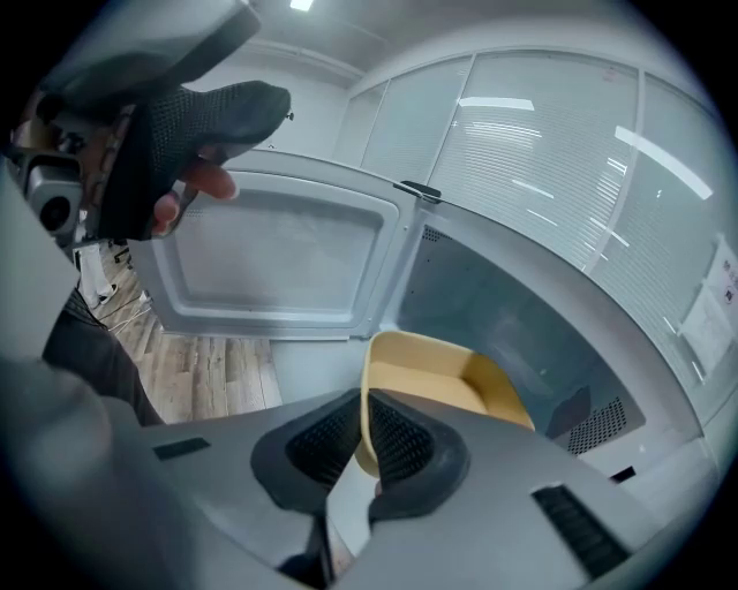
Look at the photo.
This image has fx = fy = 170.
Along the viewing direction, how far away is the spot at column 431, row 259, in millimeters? Looks like 273 mm.
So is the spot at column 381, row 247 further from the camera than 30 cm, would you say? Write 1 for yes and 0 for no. 0
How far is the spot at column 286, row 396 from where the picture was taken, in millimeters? About 198 mm from the camera.
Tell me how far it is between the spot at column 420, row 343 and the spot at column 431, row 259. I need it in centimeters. Just about 16.7 cm.
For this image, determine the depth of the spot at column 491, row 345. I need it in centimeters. Close to 33.7 cm.
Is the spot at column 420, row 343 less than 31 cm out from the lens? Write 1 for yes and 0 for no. 1
